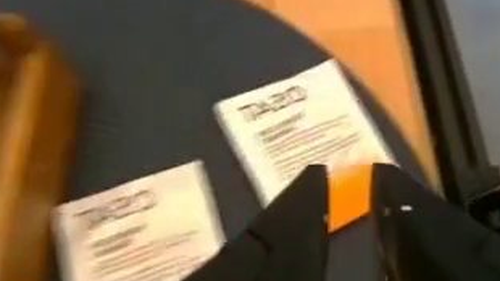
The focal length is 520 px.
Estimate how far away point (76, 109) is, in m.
0.257
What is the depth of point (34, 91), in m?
0.210
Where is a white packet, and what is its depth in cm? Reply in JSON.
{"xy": [299, 123], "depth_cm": 26.9}
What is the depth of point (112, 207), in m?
0.242
